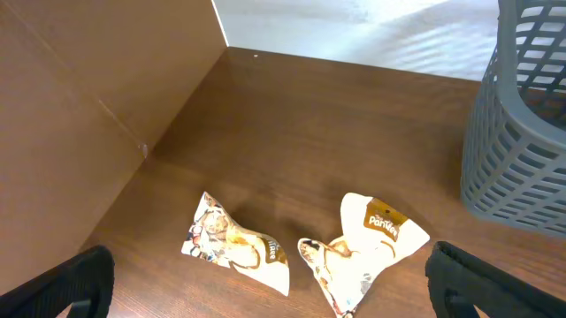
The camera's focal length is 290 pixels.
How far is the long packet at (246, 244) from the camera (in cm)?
51.7
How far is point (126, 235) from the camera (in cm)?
58.4
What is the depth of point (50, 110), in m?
0.47
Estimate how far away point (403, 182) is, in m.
0.55
